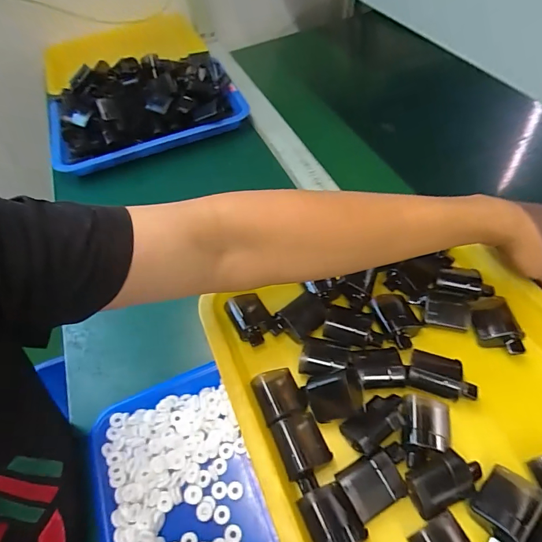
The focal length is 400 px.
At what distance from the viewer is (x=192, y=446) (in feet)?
1.163

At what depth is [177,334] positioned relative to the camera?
1.555 feet

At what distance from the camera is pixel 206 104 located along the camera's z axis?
663 millimetres

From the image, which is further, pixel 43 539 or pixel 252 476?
pixel 252 476

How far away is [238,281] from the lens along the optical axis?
309mm

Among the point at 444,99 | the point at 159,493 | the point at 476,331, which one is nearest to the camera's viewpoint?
the point at 159,493

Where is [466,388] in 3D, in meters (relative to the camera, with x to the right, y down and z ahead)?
(0.162, 0.097, 0.328)

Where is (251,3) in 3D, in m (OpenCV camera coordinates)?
(-0.054, -0.720, 1.064)

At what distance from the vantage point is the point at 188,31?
3.021 ft

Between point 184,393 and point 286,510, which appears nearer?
point 286,510

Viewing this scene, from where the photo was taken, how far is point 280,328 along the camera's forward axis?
0.387m

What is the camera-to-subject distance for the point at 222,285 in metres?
0.309

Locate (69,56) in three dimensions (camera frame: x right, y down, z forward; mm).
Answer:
(-488, -518, 954)

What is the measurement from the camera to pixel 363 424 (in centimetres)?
31.6

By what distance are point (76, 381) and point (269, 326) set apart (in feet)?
0.718

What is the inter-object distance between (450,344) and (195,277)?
0.814 feet

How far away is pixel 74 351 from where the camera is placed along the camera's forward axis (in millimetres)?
449

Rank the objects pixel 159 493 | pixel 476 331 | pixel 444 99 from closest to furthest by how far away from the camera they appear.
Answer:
pixel 159 493 → pixel 476 331 → pixel 444 99

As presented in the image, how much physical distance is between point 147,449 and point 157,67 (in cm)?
62.6

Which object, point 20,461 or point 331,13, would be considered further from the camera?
point 331,13

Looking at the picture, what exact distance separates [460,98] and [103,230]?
1.846 ft

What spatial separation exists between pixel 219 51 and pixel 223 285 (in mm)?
823

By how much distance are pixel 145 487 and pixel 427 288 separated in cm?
31.8
